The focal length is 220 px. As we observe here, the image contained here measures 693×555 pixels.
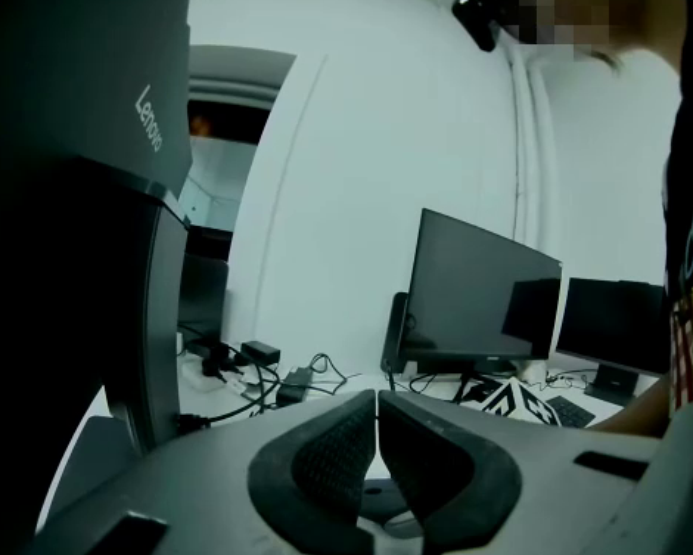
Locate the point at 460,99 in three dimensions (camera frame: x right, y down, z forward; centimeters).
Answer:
(49.7, -82.3, 78.1)

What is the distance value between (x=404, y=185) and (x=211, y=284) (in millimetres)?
666

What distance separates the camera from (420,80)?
2.421ft

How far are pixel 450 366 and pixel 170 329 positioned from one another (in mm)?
711

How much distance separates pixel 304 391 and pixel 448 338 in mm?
371

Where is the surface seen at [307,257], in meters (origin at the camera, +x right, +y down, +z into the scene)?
(-0.117, -0.060, 0.664)

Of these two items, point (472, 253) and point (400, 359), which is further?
point (400, 359)

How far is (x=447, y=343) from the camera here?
52.0 centimetres

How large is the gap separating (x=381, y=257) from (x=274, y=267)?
0.330m

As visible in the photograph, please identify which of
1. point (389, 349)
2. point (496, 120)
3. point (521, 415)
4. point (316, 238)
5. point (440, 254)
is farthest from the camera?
point (496, 120)

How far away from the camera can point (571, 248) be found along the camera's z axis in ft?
2.507

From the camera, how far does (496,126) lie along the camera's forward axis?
825mm

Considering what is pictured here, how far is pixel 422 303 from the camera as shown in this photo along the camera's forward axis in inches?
19.95

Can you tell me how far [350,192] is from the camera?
688mm

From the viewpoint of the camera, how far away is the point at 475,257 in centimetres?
52.8

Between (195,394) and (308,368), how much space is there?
0.895ft

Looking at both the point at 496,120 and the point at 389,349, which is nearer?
the point at 389,349

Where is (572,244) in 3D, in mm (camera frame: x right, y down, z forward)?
(1084, -174, 758)

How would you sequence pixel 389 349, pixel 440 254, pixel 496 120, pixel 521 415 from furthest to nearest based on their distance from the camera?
pixel 496 120 > pixel 389 349 > pixel 440 254 > pixel 521 415

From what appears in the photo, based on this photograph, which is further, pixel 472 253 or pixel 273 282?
pixel 273 282

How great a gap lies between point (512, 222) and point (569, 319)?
0.497 meters

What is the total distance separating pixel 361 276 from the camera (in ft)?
2.289

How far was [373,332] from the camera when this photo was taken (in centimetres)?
70.6
